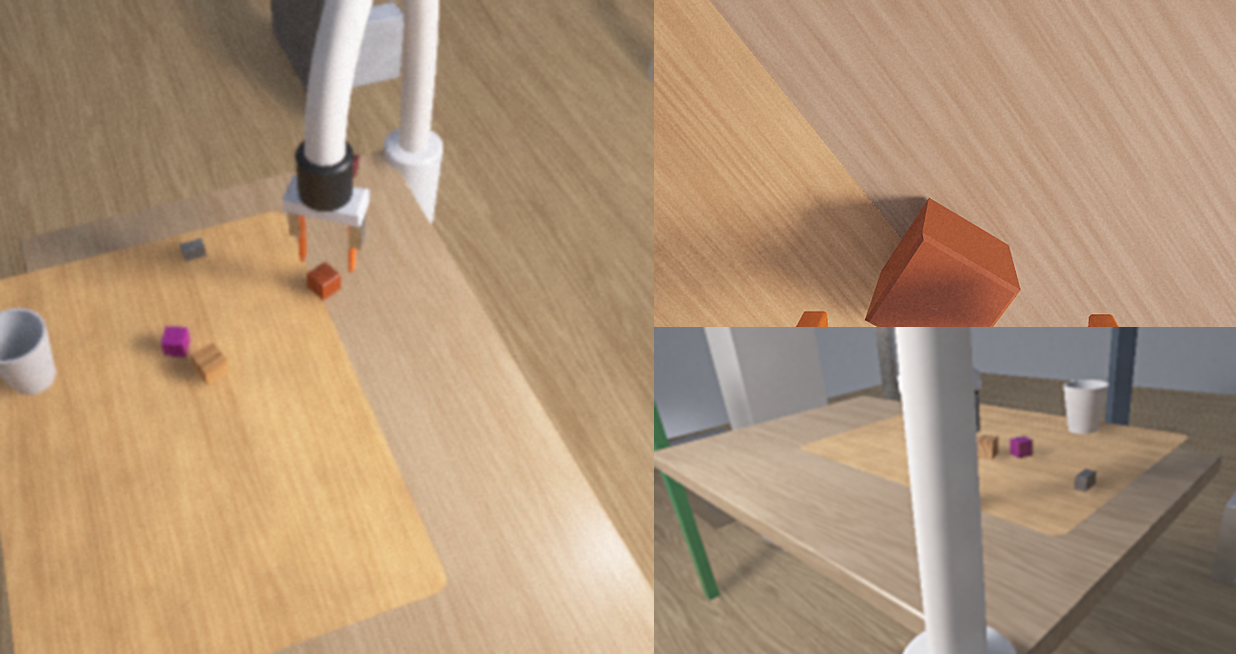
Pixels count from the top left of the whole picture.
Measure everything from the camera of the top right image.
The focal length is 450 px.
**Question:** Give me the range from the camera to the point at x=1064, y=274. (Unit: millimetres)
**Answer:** 160 millimetres.

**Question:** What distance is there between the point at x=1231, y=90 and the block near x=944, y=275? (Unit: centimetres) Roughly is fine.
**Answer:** 11 centimetres.

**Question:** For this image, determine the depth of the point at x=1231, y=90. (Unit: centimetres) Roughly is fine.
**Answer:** 14 centimetres.

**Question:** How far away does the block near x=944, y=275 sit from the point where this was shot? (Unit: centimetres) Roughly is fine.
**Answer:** 13 centimetres.

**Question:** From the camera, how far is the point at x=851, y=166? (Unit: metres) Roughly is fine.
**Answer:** 0.15 metres.

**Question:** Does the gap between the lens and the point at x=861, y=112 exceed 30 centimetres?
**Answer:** No.

